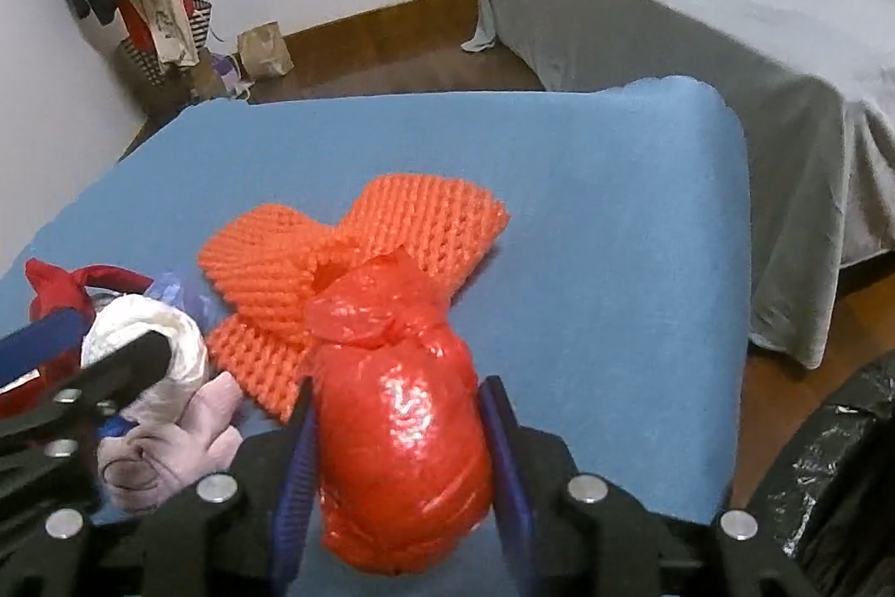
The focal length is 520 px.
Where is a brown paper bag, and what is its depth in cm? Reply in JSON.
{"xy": [263, 51], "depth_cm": 220.4}
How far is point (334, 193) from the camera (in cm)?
34.4
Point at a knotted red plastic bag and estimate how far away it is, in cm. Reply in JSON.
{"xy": [407, 481], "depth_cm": 9.1}
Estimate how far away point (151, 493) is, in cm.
16.4
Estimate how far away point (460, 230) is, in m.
0.243
